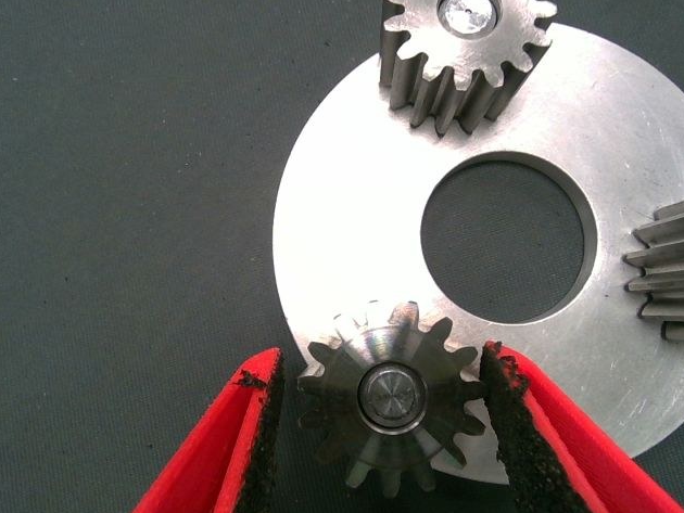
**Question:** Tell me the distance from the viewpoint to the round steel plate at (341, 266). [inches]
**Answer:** roughly 4.8 in

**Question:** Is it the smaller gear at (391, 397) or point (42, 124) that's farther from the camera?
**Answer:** point (42, 124)

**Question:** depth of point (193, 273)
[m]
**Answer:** roughly 0.126 m

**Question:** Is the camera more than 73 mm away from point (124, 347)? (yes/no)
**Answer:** yes

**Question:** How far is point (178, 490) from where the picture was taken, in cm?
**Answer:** roughly 6.1 cm

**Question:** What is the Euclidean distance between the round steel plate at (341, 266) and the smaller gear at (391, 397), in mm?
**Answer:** roughly 45 mm

